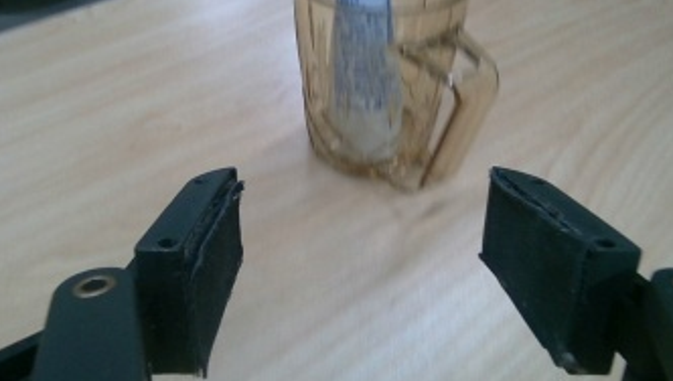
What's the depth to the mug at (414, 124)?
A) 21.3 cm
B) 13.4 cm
A)
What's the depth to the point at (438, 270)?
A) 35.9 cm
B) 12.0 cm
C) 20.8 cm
C)
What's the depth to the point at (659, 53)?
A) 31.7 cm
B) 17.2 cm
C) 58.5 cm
A)
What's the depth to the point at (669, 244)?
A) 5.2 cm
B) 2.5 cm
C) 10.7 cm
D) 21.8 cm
D)
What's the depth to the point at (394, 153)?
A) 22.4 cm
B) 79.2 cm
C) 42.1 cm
A)
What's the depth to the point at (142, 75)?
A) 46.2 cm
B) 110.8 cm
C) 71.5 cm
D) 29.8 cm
D)
